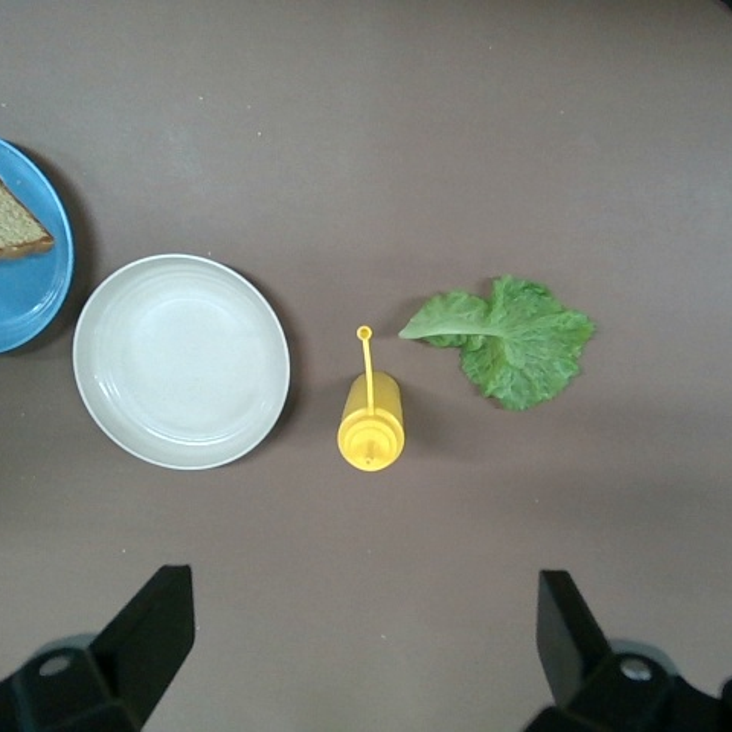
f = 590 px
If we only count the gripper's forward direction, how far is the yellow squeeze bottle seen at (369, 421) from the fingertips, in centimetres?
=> The fingertips would draw level with the yellow squeeze bottle seen at (369, 421) after a forward move of 25.0 centimetres.
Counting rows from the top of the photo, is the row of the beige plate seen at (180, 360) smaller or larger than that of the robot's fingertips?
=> The row number is smaller for the beige plate seen at (180, 360).
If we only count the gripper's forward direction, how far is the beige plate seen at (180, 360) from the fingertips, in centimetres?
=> The fingertips would draw level with the beige plate seen at (180, 360) after a forward move of 39.4 centimetres.
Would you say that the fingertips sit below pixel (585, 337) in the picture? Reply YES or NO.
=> YES.
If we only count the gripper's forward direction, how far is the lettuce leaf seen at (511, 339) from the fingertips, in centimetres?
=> The fingertips would draw level with the lettuce leaf seen at (511, 339) after a forward move of 37.3 centimetres.
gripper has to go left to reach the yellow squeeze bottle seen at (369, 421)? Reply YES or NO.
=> YES
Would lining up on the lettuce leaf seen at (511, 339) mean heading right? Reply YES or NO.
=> YES
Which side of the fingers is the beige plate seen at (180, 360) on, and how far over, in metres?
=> To be in line with the beige plate seen at (180, 360), the fingertips should slide 0.200 metres left.
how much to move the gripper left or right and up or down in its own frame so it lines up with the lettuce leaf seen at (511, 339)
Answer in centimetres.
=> To center the lettuce leaf seen at (511, 339) on the tool axis, the gripper moves 10.6 centimetres right and 4.3 centimetres up.
